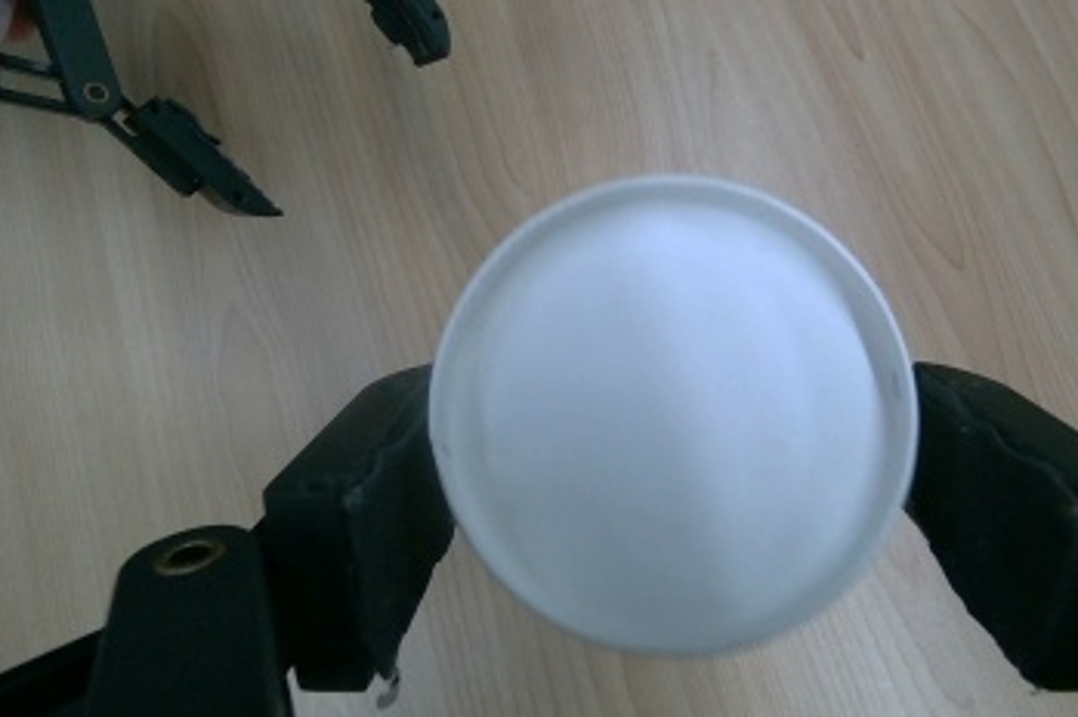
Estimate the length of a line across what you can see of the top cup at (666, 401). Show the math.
Physical span ≈ 5.6 cm
Edges: (566, 201), (780, 629)
Span in the image = √((780 − 566)² + (629 − 201)²) = 479 px
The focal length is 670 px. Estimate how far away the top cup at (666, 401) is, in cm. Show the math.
Depth = focal length × physical span / span in the image = 670 × 5.6 / 479 = 7.8 cm
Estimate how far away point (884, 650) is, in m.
0.241
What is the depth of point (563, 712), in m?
0.243
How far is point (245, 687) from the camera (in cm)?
5.0
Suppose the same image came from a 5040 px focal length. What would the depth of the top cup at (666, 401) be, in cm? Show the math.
Depth = focal length × physical span / span in the image = 5040 × 5.6 / 479 = 58.9 cm
